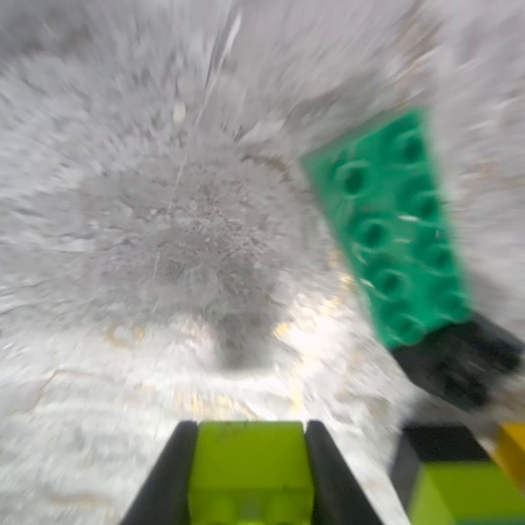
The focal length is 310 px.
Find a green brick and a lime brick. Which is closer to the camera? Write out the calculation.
Green brick: at (372, 175), depth ≈ 8.5 cm
Lime brick: at (465, 491), depth ≈ 12.0 cm
Comparison: 8.5 < 12.0
Answer: green brick
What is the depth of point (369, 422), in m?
0.144
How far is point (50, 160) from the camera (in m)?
0.099
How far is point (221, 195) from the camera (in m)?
0.105
